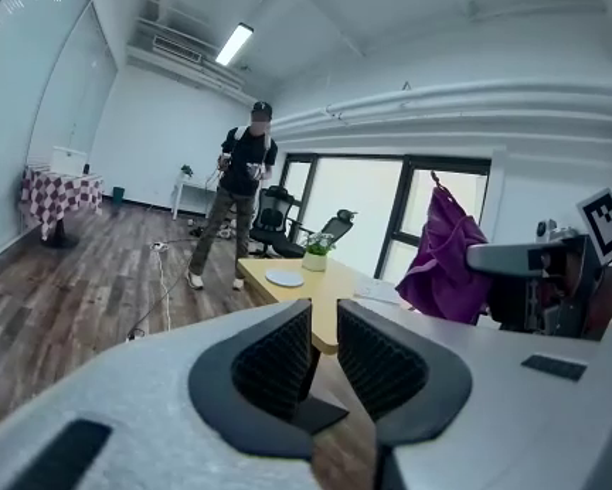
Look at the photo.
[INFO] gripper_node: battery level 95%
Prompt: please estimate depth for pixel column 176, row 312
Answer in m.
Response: Close to 1.57 meters.

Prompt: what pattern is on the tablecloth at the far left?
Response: It has a checkered pattern in dark purplish-red and white.

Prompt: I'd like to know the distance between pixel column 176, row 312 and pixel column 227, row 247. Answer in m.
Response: Around 1.82 meters.

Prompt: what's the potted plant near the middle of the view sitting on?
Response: the yellow wooden tabletop

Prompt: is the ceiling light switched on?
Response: Yes, the ceiling light is on.

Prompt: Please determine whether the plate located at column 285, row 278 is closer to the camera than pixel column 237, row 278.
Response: Yes.

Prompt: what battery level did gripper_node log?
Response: 95%

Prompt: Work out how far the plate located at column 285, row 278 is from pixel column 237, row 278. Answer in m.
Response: Estimated: 1.54 meters.

